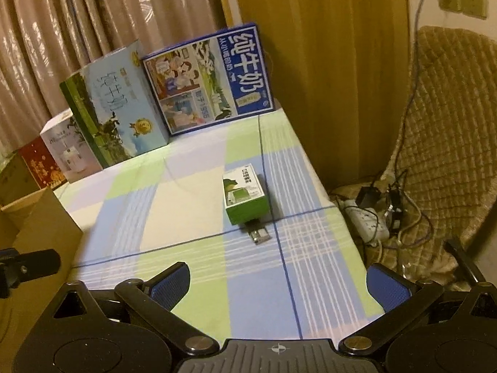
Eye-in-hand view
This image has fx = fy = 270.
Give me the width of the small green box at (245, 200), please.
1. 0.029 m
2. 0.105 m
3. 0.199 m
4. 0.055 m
4. 0.055 m

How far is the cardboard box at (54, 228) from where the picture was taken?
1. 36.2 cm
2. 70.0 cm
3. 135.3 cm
1. 36.2 cm

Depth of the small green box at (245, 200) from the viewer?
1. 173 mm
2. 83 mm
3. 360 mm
3. 360 mm

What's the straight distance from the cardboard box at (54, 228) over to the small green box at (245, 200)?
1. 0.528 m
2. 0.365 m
2. 0.365 m

